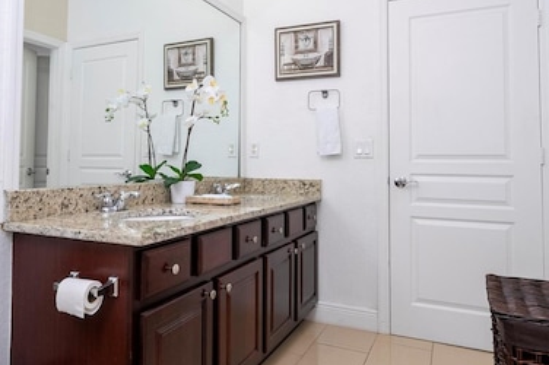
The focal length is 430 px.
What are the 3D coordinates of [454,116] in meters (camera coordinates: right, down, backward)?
(1.02, -0.39, -2.57)

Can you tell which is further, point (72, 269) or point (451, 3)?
point (451, 3)

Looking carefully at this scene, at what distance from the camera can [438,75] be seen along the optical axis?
8.48 ft

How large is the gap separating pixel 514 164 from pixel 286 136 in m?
1.29

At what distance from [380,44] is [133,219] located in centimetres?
190

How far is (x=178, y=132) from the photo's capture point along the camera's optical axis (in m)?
2.34

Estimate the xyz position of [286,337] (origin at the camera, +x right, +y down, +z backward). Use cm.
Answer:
(5, 87, -254)

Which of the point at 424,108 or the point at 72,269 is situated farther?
the point at 424,108

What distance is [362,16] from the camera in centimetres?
270

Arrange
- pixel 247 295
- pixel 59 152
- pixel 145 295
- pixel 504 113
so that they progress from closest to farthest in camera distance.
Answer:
pixel 145 295, pixel 59 152, pixel 247 295, pixel 504 113

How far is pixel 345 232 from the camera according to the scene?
2.79 metres

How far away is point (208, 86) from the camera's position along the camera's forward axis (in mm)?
2238

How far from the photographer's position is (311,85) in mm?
2811

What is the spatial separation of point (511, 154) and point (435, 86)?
0.54 meters

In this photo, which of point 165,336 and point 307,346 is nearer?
point 165,336

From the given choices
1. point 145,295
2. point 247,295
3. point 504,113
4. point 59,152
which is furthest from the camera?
point 504,113

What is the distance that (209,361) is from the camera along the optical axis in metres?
1.60

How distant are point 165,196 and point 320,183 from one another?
41.3 inches

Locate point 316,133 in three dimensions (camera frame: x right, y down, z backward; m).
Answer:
(0.26, -0.32, -2.79)

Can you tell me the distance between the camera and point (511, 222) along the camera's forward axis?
99.3 inches

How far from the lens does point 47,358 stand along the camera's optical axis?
1316 mm

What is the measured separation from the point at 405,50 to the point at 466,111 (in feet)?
1.64

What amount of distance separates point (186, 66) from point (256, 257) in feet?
3.83
